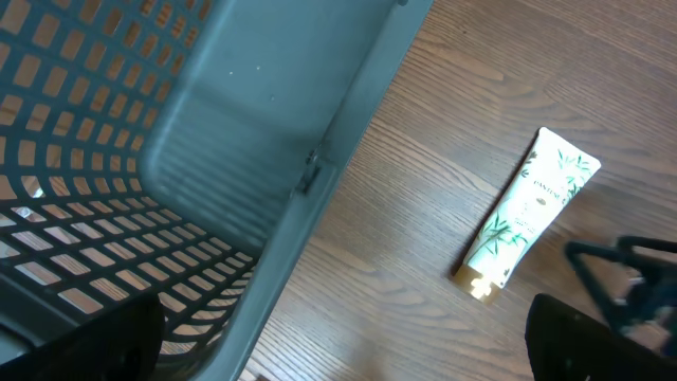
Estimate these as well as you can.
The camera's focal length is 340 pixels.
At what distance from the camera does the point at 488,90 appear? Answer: Roughly 419 millimeters.
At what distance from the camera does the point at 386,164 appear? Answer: Roughly 431 millimeters.
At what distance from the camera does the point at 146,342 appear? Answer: Roughly 82 millimeters.
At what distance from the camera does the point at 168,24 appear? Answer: Roughly 393 millimeters.
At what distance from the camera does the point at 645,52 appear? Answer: Roughly 399 millimeters.
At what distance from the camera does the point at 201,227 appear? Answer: Roughly 449 millimeters.
